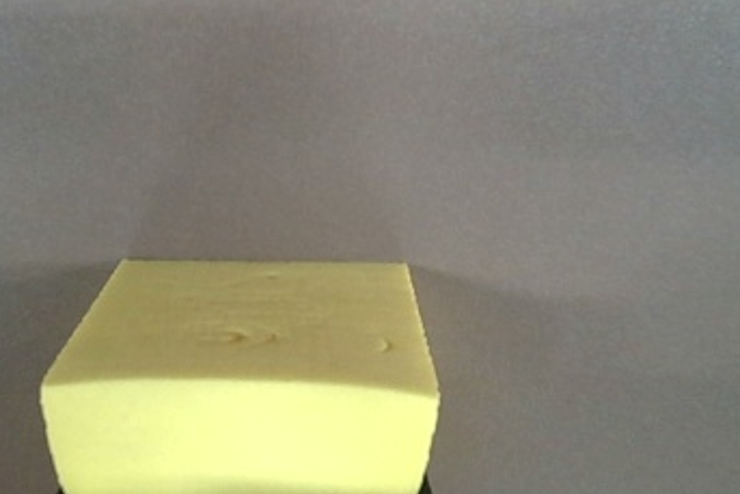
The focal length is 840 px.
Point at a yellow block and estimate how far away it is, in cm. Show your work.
Pixel: (242, 408)
Endpoints: (61, 483), (419, 483)
Size in pixels = 419 − 61 = 358 px
True size ≈ 5.7 cm
Depth = focal length × true size / size in pixels = 840 × 5.7 / 358 = 13.4 cm
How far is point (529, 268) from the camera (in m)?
0.181
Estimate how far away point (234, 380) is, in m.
0.129
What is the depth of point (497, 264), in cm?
18.1
